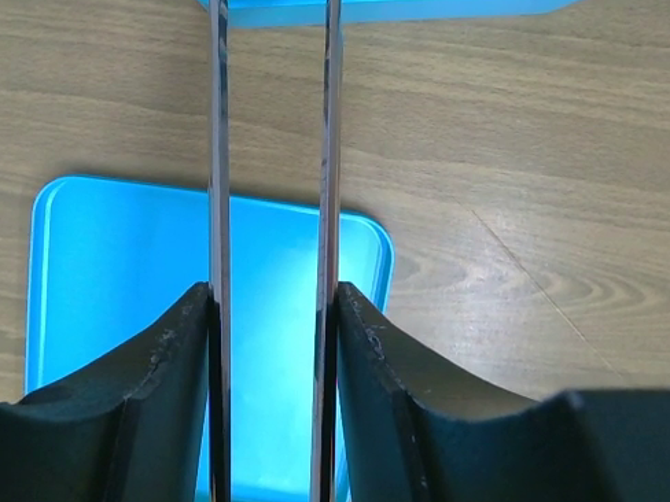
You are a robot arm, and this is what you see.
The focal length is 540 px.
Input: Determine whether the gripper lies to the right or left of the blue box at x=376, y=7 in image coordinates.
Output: Left.
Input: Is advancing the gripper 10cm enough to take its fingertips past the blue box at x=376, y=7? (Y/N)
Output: N.
